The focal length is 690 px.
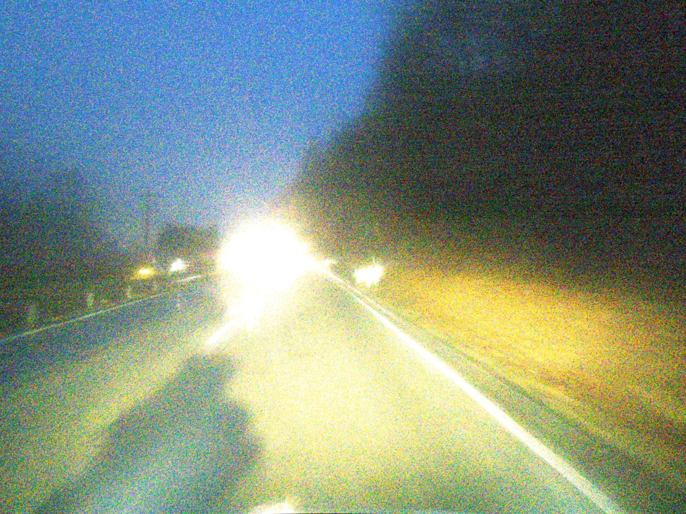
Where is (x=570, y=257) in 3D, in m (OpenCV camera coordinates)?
(4.56, 0.01, 14.02)

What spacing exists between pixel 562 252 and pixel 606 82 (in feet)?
16.6

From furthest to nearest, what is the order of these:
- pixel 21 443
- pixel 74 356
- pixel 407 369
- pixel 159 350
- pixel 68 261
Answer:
pixel 68 261 > pixel 159 350 > pixel 74 356 > pixel 407 369 > pixel 21 443

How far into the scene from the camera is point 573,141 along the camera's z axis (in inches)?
704

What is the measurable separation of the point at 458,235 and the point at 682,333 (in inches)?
862

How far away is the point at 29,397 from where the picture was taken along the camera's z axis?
23.4 feet

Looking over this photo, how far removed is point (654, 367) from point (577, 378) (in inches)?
43.9

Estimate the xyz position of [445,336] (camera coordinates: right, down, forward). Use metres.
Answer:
(1.81, 1.34, 12.31)

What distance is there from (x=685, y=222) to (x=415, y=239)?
28170 mm

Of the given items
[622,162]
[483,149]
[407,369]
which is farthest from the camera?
[483,149]

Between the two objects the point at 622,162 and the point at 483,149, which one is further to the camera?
the point at 483,149

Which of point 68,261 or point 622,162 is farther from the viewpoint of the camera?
point 68,261

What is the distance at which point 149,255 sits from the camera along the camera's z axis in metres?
52.3

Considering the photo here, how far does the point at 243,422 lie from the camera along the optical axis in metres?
6.32

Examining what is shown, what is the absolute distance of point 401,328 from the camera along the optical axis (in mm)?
14835

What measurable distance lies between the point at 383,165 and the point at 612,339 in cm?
3690

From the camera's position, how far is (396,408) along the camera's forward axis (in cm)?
724

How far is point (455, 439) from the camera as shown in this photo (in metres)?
6.21

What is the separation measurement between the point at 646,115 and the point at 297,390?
12.2 meters

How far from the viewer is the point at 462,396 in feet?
25.1

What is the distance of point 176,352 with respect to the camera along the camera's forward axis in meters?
10.6

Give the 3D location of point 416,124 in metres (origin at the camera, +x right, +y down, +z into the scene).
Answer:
(3.25, -5.65, 30.94)

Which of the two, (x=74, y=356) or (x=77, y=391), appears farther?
(x=74, y=356)
